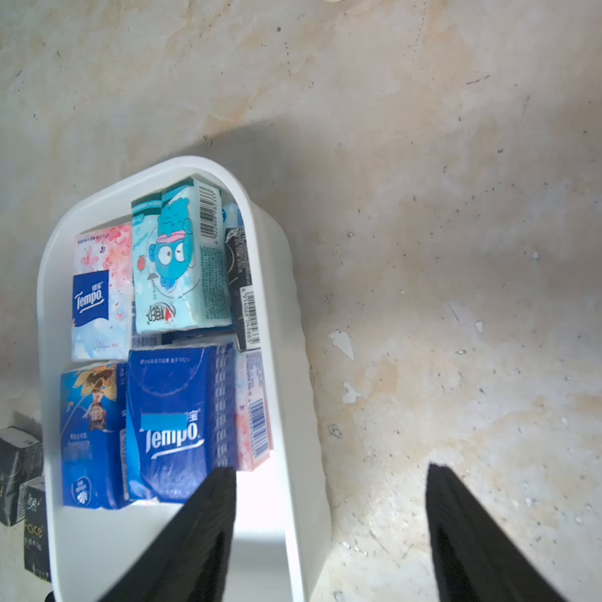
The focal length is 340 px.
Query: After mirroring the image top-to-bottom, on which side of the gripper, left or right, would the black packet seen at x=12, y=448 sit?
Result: left
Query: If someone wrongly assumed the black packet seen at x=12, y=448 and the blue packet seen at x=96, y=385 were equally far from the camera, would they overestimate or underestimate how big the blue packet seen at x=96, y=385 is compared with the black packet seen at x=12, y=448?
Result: overestimate
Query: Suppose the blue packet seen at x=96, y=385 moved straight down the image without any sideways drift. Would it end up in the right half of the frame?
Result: no
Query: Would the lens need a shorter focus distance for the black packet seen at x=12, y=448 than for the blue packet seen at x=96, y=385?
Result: no
